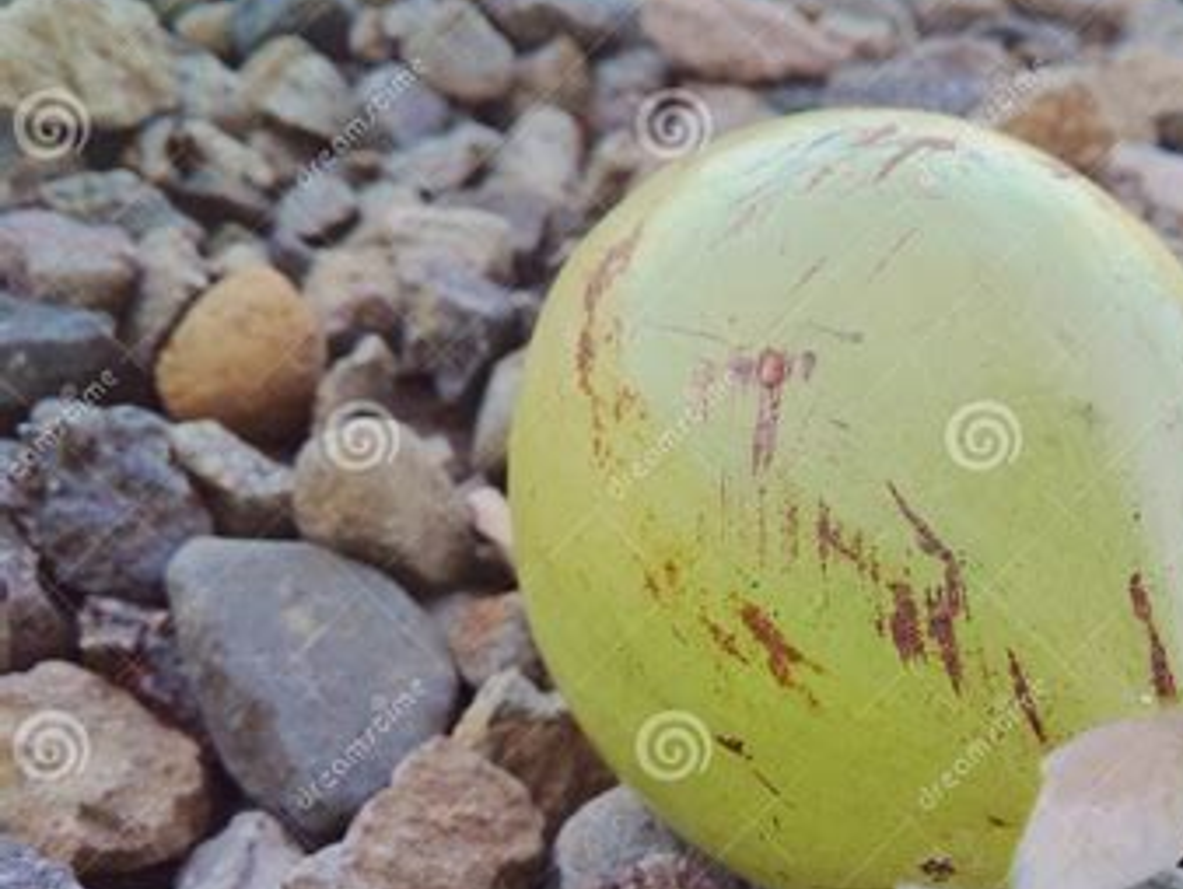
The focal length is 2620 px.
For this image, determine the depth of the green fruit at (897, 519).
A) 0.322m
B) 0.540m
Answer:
B)
